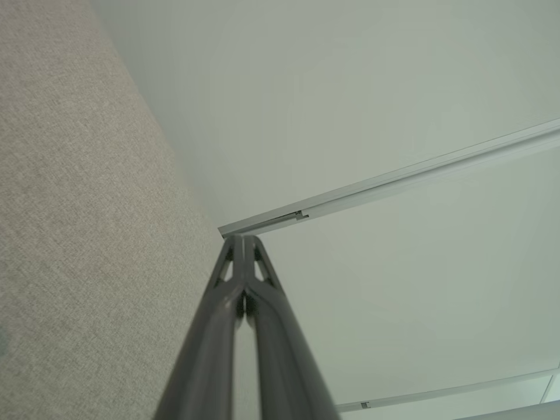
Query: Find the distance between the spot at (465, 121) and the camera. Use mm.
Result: around 587 millimetres
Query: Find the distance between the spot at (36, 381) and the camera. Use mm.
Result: around 130 millimetres
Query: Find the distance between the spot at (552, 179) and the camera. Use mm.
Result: around 644 millimetres
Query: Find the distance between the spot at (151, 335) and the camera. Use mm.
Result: around 217 millimetres
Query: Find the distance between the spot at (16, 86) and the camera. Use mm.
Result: around 161 millimetres
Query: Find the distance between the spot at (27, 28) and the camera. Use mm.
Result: around 183 millimetres
